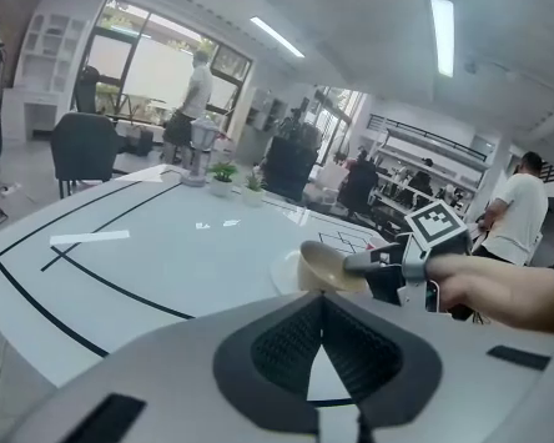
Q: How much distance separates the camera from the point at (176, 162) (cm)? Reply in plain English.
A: The depth is 295 cm.
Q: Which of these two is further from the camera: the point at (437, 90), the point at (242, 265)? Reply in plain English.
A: The point at (437, 90) is further away.
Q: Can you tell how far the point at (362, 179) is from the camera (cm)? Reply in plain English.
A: Looks like 275 cm.
